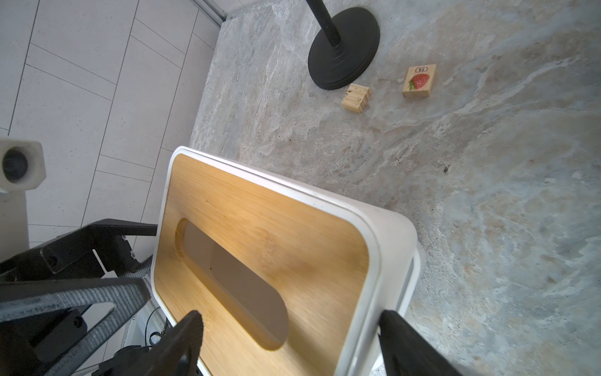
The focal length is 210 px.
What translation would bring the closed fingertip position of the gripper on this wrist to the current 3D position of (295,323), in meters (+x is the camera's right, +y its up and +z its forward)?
(0.001, -0.001, 0.000)

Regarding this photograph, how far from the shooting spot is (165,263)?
17.6 centimetres

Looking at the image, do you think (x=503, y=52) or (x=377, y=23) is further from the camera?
(x=377, y=23)

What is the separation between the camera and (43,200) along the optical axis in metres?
0.468

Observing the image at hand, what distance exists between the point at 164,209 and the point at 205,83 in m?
0.530

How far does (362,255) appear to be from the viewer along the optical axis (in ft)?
0.257

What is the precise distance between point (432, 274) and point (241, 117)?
44.2 centimetres

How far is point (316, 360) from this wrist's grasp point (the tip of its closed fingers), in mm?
17

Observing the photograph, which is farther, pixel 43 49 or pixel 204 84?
pixel 204 84

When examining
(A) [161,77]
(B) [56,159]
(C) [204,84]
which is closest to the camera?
(B) [56,159]

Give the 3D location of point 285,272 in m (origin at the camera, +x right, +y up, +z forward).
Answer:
(-0.003, -0.032, 0.100)

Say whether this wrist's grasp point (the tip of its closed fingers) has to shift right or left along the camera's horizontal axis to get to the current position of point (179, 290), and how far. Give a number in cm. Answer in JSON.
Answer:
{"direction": "left", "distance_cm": 8.5}

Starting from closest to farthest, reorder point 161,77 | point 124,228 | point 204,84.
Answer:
point 124,228
point 161,77
point 204,84

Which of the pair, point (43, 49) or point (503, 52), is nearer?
point (503, 52)

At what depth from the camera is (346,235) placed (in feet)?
0.270

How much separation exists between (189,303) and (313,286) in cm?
10.8

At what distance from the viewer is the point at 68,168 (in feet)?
1.582

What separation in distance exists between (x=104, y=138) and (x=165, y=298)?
0.535 metres

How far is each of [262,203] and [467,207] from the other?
0.237m

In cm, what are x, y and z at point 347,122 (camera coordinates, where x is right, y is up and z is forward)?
(8.7, 11.0, 32.4)

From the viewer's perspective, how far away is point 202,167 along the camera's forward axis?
0.488 feet

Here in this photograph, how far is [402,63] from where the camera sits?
28.8 centimetres

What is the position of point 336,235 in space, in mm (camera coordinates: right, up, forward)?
(18, -14, 85)

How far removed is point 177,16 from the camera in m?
0.546

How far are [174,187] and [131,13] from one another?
0.571 metres

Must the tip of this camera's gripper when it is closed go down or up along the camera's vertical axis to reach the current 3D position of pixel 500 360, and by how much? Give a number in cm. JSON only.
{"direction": "down", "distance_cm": 9.1}

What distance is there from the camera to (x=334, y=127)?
335mm
